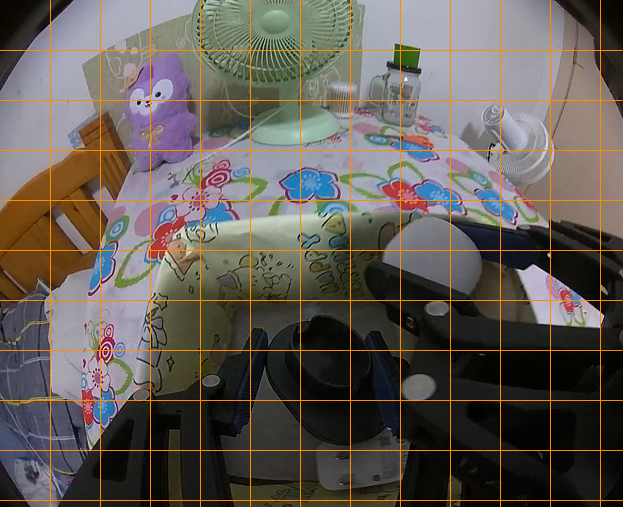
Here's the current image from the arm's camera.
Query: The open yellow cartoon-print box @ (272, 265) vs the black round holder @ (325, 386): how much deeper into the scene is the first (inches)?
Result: 2
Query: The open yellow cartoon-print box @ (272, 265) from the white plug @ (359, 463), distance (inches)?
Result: 5
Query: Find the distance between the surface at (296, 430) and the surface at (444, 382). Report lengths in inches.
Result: 5
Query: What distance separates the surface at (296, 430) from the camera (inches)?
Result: 5
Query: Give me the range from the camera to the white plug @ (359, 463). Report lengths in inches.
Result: 3
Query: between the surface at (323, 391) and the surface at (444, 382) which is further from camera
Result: surface at (323, 391)
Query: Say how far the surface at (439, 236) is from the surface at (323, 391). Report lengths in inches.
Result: 4
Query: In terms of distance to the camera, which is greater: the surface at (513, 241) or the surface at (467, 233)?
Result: surface at (467, 233)
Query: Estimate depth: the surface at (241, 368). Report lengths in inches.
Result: 3
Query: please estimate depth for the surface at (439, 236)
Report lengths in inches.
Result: 4
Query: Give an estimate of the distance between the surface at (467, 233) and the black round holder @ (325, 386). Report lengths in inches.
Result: 4
